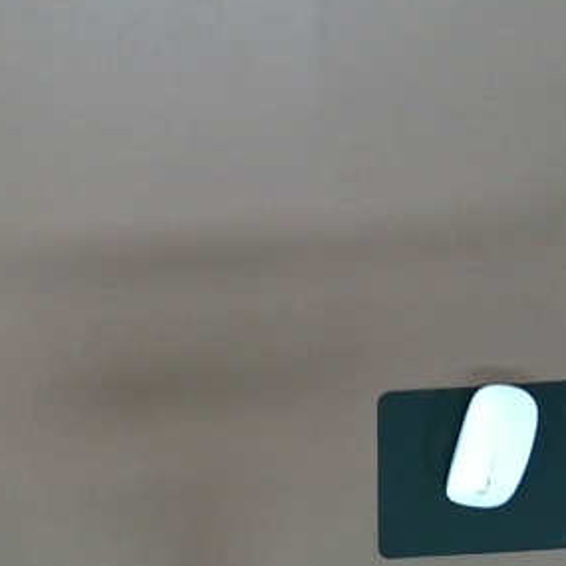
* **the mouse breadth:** 0.061 metres.
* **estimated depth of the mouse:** 0.626 metres.
